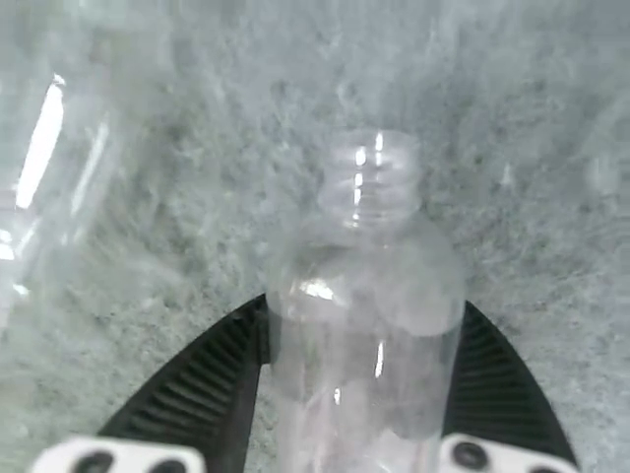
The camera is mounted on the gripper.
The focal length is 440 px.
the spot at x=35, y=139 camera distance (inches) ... 4.5
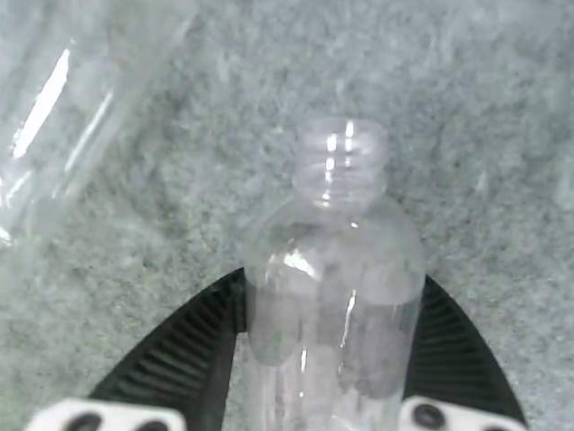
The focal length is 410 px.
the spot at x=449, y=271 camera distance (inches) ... 4.8
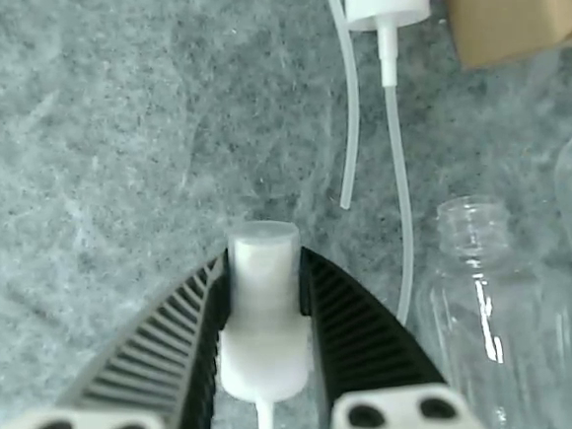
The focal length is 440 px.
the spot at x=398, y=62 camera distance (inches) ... 5.2
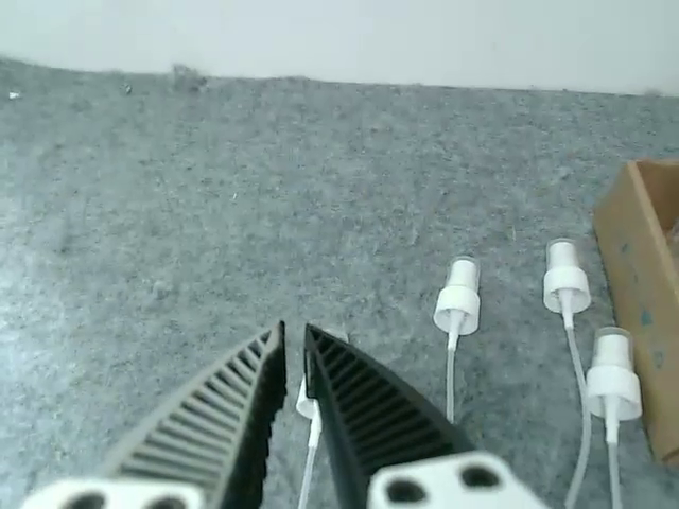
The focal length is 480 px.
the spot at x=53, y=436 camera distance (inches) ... 10.7
